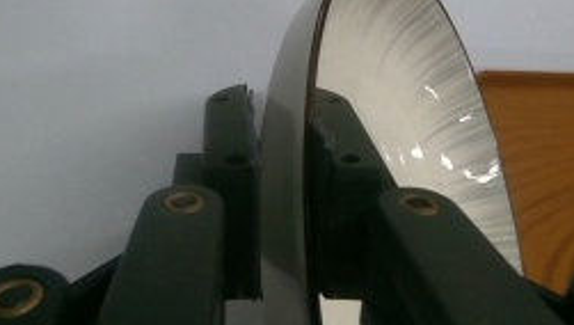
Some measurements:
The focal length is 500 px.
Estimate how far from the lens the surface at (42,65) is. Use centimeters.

14 cm

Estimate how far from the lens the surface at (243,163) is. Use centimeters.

9 cm

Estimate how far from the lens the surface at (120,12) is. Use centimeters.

17 cm

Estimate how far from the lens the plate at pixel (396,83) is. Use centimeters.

20 cm

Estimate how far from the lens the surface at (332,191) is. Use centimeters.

9 cm

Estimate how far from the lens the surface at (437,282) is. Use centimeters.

6 cm

